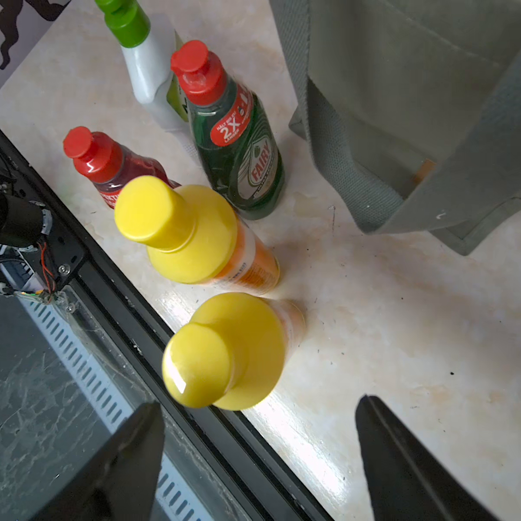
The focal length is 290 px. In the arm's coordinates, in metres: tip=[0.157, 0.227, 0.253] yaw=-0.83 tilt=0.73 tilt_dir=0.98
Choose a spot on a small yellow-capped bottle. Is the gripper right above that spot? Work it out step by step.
Small yellow-capped bottle: pixel (225, 353)
Where the gripper would land: (308, 354)
Offset right in the image ≈ -0.016 m
Offset up in the image ≈ 0.017 m
Image right, in the arm's axes = (cos(yaw), sin(yaw)) = (cos(-0.83), sin(-0.83)) = (0.675, -0.738)
Image up, in the arm's axes = (-sin(yaw), cos(yaw)) = (0.738, 0.675)
Move = offset right * image right + offset up * image up = -0.016 * (0.675, -0.738) + 0.017 * (0.738, 0.675) = (0.002, 0.023) m
Goal = tip + move = (0.157, 0.227) + (0.002, 0.023) = (0.159, 0.250) m
Distance to move = sqrt(0.002^2 + 0.023^2) = 0.023 m
Lined up (within 0.02 m)? 0.023 >= 0.02, so no
